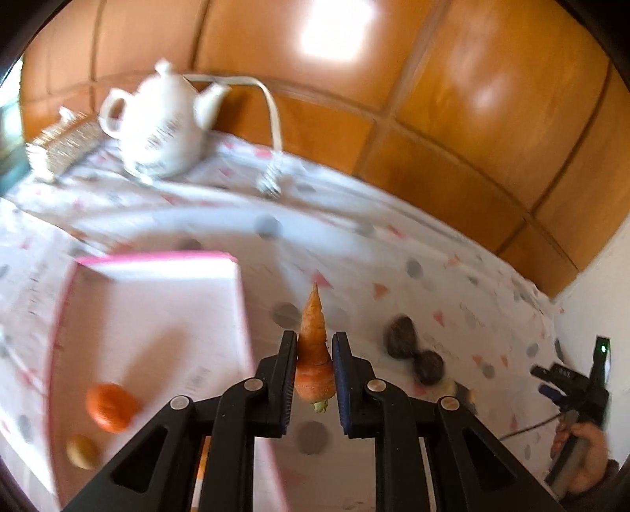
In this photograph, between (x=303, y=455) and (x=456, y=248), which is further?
(x=456, y=248)

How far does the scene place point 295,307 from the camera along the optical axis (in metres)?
0.246

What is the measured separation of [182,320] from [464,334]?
1.208 ft

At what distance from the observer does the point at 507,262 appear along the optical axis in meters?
0.467

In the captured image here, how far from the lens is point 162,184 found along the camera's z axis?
0.302 meters

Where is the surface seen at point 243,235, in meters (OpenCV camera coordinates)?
(-0.083, -0.047, 0.282)

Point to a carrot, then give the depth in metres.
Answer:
(314, 355), 0.105 metres

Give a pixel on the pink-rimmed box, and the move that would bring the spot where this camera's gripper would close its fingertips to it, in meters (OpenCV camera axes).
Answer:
(158, 315), offset (-0.145, 0.004, 0.060)

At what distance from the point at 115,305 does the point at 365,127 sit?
0.437 meters

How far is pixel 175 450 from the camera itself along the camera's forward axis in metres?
0.041

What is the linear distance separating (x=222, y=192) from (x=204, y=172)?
0.351 ft

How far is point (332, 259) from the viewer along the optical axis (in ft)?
1.005

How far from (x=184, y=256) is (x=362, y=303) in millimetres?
203

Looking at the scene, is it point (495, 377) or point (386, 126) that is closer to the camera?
point (495, 377)

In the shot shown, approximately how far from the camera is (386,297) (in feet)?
0.985

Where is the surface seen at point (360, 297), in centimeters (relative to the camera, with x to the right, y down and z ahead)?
(5.7, 2.8, 28.5)

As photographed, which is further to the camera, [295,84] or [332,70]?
[295,84]

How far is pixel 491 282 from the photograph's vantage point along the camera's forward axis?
365 mm

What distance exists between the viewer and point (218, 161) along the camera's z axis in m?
0.378
